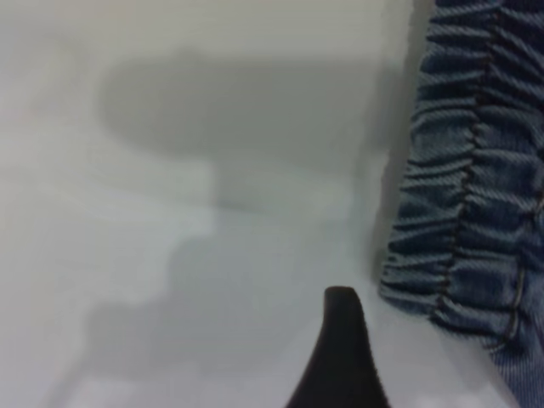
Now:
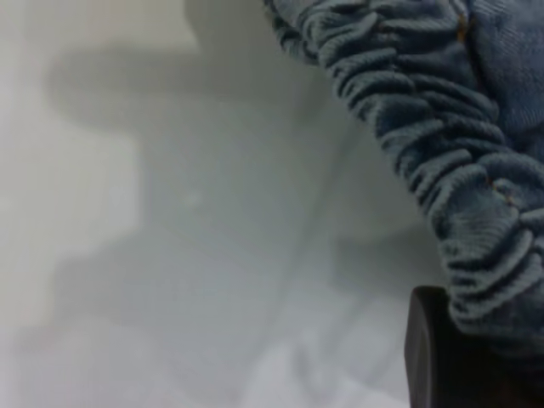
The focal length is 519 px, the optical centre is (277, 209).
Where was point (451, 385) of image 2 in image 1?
on the gripper
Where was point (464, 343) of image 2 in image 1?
on the gripper
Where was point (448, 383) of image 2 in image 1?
on the gripper
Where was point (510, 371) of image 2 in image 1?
on the gripper
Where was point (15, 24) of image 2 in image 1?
out of view
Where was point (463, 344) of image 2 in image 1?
on the gripper
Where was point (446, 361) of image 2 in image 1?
on the gripper
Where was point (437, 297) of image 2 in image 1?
on the gripper
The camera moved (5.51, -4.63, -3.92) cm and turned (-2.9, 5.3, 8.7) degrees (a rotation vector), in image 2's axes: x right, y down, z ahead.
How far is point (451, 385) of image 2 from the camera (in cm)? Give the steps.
Match in image 1: it moves with the camera, so can't triangulate
Depth by eye ≈ 8.6 cm
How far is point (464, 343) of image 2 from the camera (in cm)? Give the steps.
Match in image 1: it moves with the camera, so can't triangulate
Depth by eye ≈ 9.9 cm
